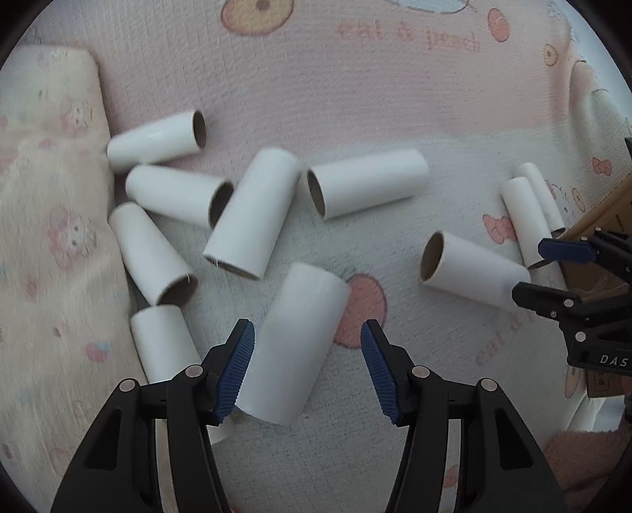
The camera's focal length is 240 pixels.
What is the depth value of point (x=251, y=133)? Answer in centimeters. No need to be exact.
21
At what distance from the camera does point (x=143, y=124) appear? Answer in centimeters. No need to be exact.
17
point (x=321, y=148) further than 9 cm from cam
Yes
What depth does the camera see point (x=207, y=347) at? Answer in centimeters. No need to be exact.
17
